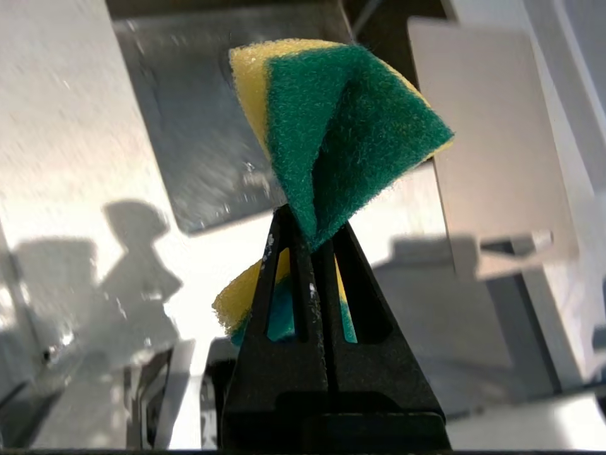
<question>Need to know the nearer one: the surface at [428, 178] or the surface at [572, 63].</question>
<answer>The surface at [428, 178].</answer>
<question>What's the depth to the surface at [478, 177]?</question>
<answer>50.8 cm.</answer>
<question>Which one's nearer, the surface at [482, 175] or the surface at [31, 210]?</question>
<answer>The surface at [31, 210].</answer>
